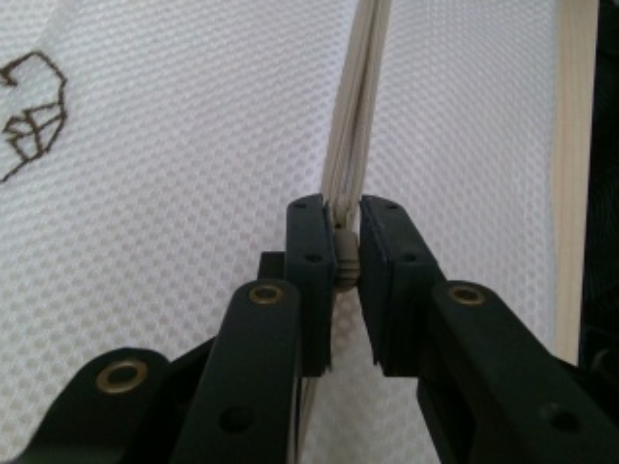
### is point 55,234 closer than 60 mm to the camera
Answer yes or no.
no

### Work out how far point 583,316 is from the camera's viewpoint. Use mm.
177

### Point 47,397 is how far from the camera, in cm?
11.8

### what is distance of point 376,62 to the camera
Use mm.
168

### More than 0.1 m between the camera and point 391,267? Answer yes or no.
no

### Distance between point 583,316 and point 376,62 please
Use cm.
13.8

